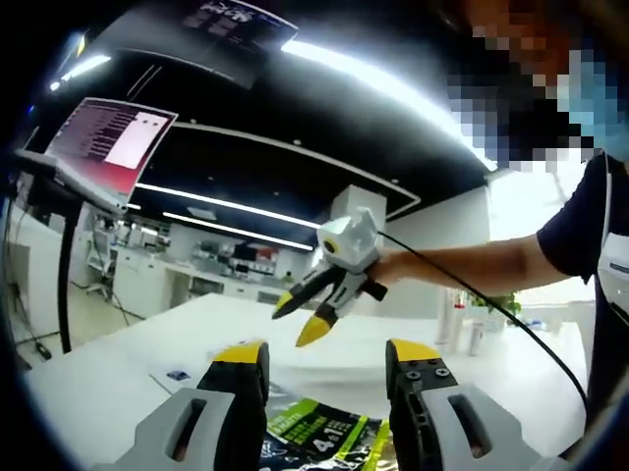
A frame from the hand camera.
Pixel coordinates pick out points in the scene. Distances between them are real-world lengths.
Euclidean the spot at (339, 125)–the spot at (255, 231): 360.0 cm
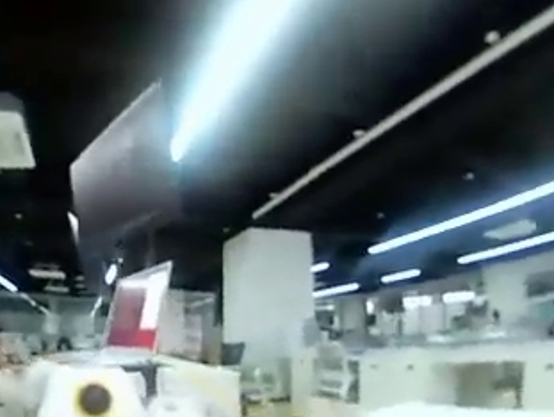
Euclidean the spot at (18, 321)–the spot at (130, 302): 508.4 cm
